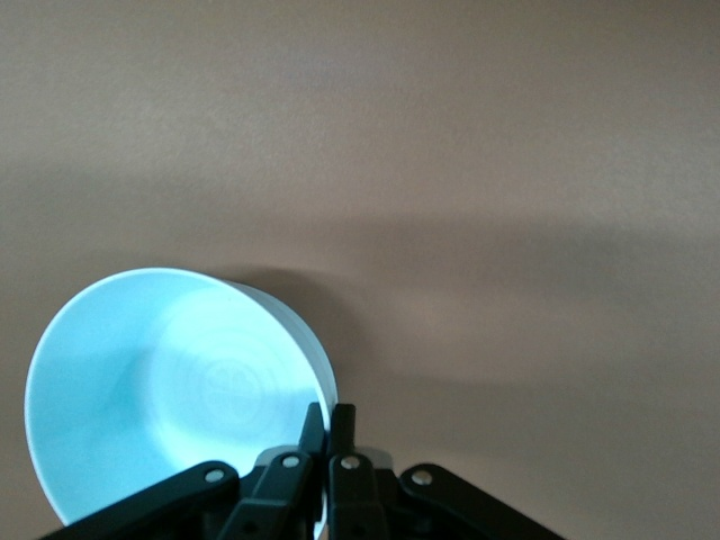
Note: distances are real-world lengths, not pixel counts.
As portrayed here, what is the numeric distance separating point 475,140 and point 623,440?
15.1cm

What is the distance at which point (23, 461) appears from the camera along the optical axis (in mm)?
215

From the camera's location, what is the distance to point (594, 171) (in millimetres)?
178

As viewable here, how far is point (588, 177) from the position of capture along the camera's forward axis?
17.9cm

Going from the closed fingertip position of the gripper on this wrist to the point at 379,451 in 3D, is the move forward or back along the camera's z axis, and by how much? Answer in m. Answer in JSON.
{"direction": "forward", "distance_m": 0.022}

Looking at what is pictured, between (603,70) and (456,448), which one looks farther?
(456,448)

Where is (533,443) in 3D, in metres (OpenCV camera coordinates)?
(0.079, 0.079, 0.199)

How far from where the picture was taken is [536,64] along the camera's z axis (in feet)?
0.567

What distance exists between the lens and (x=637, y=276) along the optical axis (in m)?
0.184

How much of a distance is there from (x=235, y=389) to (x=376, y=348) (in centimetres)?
6.5

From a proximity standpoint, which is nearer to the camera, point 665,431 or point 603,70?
point 603,70

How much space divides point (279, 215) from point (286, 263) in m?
0.021

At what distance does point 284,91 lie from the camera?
7.06 inches

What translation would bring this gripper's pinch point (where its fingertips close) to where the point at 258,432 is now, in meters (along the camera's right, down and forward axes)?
(-0.036, 0.012, 0.028)

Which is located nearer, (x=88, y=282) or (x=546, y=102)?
(x=546, y=102)

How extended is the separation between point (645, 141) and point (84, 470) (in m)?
0.254

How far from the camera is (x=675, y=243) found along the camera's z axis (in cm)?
18.1

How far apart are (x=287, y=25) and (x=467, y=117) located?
8.2 centimetres

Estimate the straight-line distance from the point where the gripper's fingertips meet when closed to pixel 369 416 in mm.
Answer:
40

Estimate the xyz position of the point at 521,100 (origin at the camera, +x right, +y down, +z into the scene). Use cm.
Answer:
(6.4, -6.9, 17.5)

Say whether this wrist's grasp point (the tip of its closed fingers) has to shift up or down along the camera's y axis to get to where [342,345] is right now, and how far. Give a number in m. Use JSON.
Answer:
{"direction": "up", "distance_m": 0.026}

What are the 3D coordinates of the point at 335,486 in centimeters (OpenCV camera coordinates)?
(-0.7, 5.2, 10.5)

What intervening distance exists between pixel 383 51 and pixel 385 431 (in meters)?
0.165

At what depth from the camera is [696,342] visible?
0.615 feet

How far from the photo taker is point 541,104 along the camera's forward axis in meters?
0.175
